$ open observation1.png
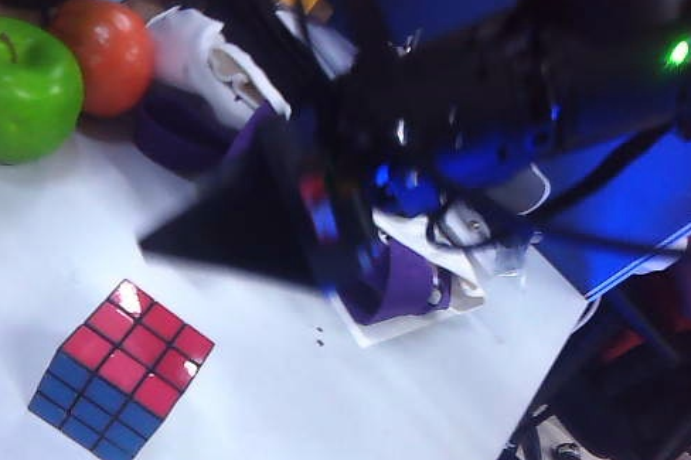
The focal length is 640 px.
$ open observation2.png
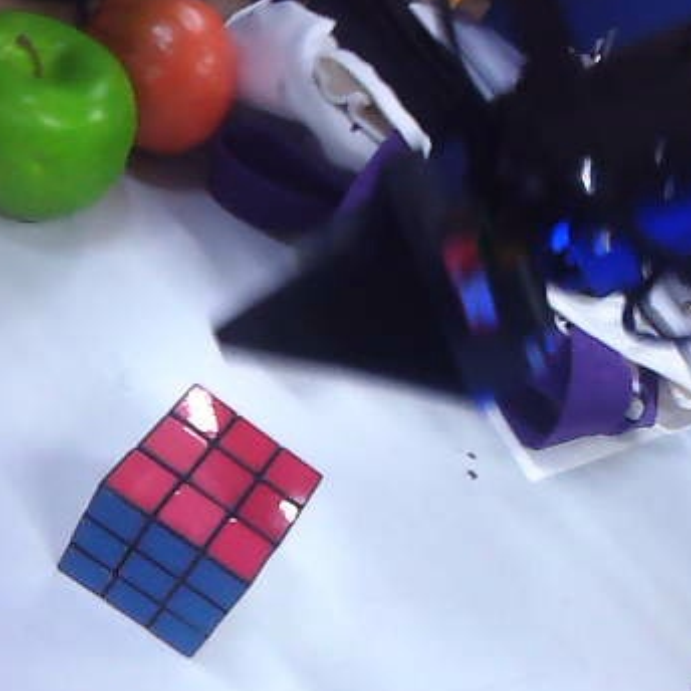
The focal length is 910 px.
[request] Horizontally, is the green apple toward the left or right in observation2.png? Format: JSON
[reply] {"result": "left"}
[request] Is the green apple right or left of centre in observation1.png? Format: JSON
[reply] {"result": "left"}
